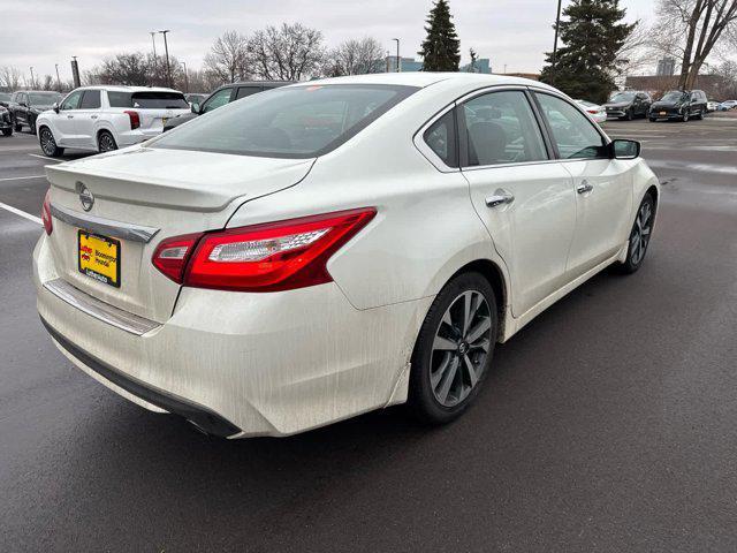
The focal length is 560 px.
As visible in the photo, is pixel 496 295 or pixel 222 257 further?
pixel 496 295

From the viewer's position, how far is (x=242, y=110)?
309 centimetres

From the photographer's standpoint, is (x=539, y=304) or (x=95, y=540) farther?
(x=539, y=304)

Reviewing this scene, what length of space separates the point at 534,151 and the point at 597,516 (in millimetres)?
1939

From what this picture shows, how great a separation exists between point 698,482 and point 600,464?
375 mm

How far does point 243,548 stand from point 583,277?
2.82m

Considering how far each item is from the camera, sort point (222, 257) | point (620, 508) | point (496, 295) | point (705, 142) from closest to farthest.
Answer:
point (222, 257)
point (620, 508)
point (496, 295)
point (705, 142)

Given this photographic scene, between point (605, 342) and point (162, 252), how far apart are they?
2860mm

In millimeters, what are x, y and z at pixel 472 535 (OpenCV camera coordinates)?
(380, 943, 2043)

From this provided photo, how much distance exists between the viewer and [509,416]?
9.16ft

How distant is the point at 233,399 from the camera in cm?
185

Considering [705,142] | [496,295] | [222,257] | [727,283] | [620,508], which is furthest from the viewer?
[705,142]

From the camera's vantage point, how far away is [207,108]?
1216cm

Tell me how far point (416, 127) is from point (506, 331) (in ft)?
3.90

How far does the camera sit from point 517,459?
2.46 metres

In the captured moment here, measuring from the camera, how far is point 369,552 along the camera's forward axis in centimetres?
197

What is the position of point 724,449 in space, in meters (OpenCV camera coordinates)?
(1.60, 0.78, 2.51)

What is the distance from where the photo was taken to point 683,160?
1401cm

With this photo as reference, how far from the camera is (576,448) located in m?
2.52

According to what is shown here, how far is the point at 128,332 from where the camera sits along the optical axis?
201 centimetres

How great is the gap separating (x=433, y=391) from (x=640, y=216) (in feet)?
10.6

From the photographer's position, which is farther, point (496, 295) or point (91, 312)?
point (496, 295)

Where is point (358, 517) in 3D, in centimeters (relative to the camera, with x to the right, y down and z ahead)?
(-4, 92, 213)
